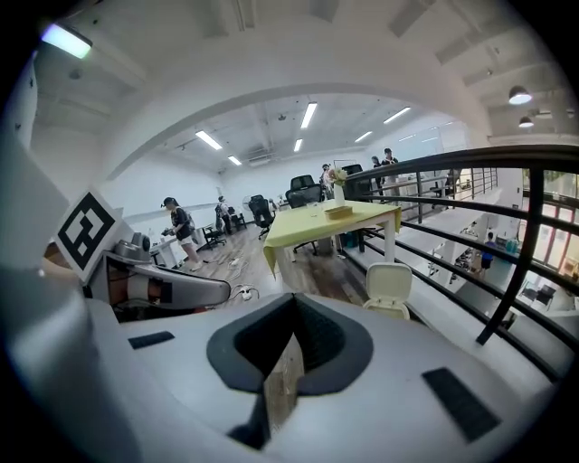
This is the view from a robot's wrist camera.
proximity winner the bin at <388, 288> vs the spot at pixel <201, 304> - the spot at pixel <201, 304>
est. distance the bin at <388, 288> to the spot at pixel <348, 242> - 1.31 metres
measured depth of the spot at pixel <181, 165> - 3.52 metres
extra camera distance the spot at pixel <202, 204> compared to the spot at pixel <348, 242> - 2.74 metres
farther from viewpoint the spot at pixel <261, 170> vs the spot at pixel <171, 191> - the spot at pixel <261, 170>
the spot at pixel <197, 263> distance to camera - 2.57 metres
